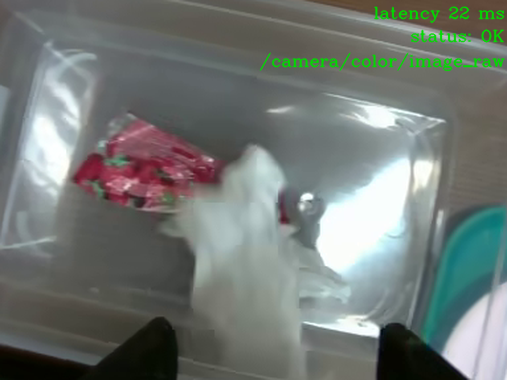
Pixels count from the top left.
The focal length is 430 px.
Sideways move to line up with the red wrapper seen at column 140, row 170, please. 3.2 inches to the left.
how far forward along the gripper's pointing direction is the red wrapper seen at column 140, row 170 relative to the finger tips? 6.3 inches.
